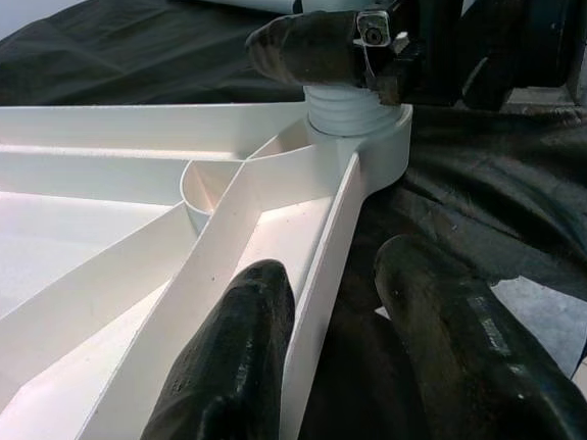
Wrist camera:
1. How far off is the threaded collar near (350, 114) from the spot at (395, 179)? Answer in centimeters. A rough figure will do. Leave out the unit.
4
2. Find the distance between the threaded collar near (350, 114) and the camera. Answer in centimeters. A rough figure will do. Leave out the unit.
17
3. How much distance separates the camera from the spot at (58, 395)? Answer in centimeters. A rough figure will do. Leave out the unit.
15
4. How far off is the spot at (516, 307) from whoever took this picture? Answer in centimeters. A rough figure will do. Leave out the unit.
15
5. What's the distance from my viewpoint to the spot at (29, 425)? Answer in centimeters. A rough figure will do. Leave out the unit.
15
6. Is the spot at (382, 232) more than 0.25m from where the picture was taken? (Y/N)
N
